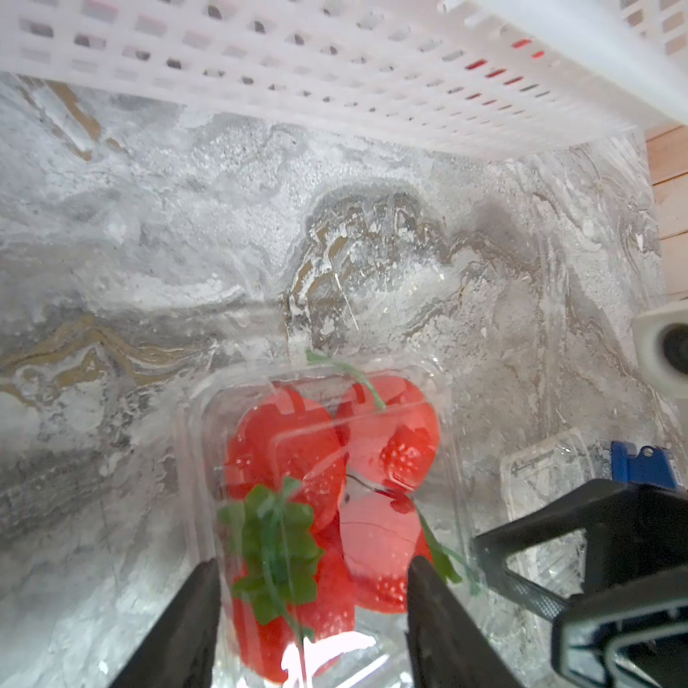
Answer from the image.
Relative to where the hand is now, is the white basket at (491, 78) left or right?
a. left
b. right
b. right

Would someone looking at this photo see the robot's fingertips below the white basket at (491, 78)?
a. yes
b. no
a. yes

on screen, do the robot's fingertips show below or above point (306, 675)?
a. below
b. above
b. above

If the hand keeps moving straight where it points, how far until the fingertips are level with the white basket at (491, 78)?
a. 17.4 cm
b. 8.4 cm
b. 8.4 cm

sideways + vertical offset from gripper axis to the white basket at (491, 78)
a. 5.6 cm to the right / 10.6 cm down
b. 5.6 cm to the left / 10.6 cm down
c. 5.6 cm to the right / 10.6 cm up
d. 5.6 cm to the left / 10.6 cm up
c. 5.6 cm to the right / 10.6 cm up

